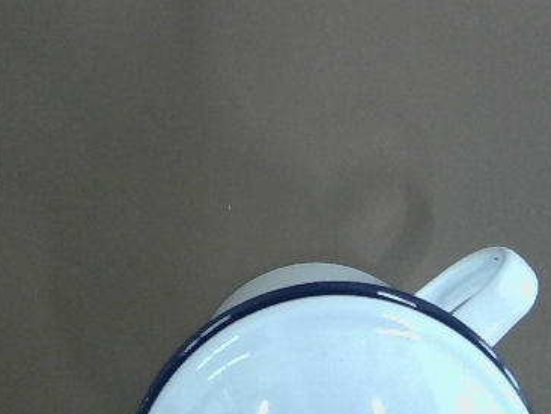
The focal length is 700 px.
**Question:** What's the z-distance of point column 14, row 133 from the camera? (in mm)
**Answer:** 279

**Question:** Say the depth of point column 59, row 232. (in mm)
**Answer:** 281

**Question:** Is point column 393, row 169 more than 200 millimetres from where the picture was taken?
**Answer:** Yes.

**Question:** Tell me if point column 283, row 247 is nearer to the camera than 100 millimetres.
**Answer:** No.

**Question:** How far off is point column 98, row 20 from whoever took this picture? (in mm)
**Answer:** 276

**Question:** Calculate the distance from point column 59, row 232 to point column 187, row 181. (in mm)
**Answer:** 55

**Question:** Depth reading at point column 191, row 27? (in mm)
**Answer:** 276

